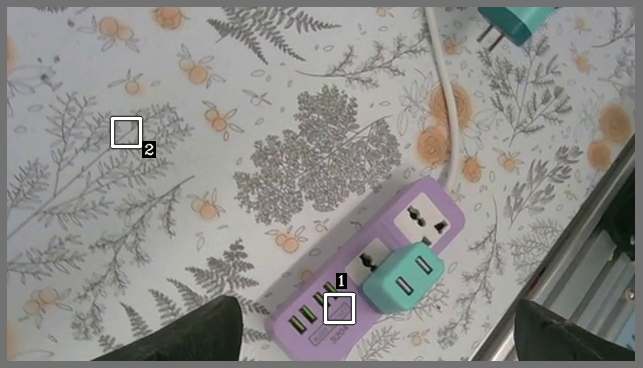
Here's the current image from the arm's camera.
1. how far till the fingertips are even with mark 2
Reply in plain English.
Something like 176mm.
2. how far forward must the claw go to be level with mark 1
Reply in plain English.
Looks like 94mm.
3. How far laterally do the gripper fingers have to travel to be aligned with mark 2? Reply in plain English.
Roughly 163mm left for mark 2.
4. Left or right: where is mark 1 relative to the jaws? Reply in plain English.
It's left for mark 1.
